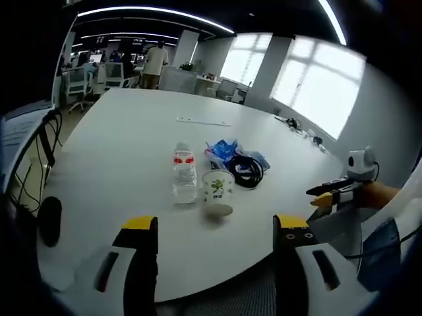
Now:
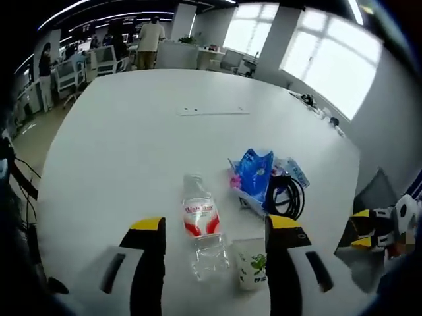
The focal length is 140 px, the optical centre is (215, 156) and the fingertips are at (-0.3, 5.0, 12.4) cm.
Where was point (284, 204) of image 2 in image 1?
[247, 176]
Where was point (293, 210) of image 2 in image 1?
[254, 179]
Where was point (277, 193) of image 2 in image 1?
[240, 168]
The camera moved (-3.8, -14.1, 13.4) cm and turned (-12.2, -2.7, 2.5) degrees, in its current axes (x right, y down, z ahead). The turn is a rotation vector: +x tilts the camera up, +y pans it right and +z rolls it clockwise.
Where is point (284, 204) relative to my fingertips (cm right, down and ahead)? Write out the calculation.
Same point in image 1: (247, 176)
Lens distortion: too large to triangulate
Depth by eye ~ 27.7 cm
Right of the camera ~ 15.7 cm
Down from the camera ~ 10.8 cm
Offset = (right, down, depth) - fingertips = (15.7, 10.8, 27.7) - (-0.3, 5.0, 12.4) = (16.0, 5.8, 15.3) cm
Between the fingers? no
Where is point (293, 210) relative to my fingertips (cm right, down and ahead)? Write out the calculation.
Same point in image 1: (254, 179)
Lens distortion: too large to triangulate
Depth by eye ~ 25.9 cm
Right of the camera ~ 17.3 cm
Down from the camera ~ 12.1 cm
Offset = (right, down, depth) - fingertips = (17.3, 12.1, 25.9) - (-0.3, 5.0, 12.4) = (17.6, 7.1, 13.5) cm
Between the fingers? no
